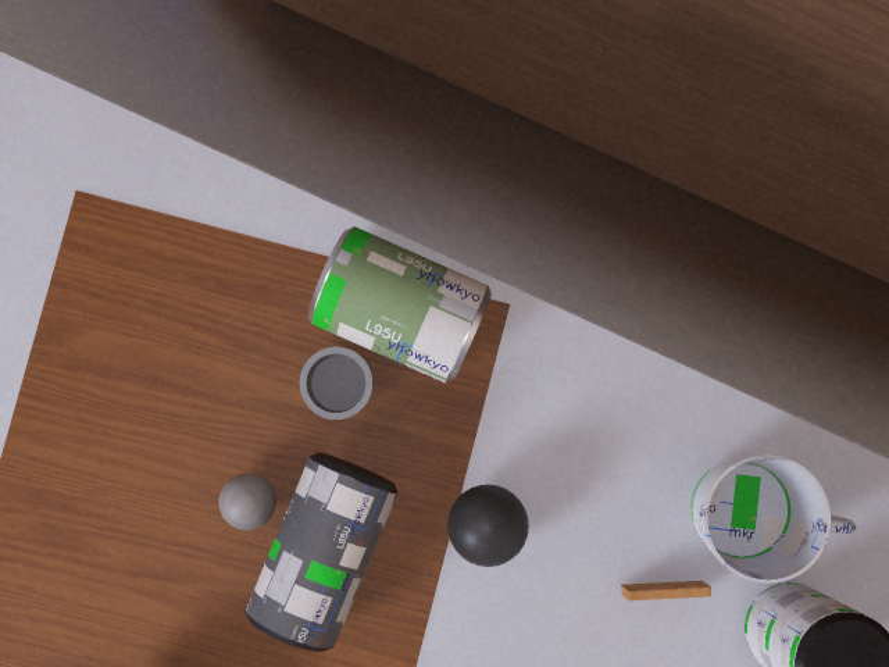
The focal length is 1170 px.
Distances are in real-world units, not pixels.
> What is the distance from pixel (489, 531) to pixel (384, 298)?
17.2 cm.
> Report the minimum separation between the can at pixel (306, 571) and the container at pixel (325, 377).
2.4 cm.
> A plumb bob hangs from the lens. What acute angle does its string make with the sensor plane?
87°.
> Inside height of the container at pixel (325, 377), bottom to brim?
2.6 cm.
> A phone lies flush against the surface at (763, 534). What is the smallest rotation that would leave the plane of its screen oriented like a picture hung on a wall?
90°.
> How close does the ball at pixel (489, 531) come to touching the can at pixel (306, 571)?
3.9 cm.
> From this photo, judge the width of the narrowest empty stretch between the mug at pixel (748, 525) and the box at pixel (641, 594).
2.0 cm.
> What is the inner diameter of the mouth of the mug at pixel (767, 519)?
8.0 cm.
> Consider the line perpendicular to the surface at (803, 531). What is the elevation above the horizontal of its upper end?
6°.
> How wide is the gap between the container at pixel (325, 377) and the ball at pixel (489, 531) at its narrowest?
9.1 cm.
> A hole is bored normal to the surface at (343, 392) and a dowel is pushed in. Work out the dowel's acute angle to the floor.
90°.
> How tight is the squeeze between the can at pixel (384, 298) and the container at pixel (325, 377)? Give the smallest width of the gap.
0.6 cm.
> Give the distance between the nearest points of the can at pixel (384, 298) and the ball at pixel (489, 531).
7.5 cm.
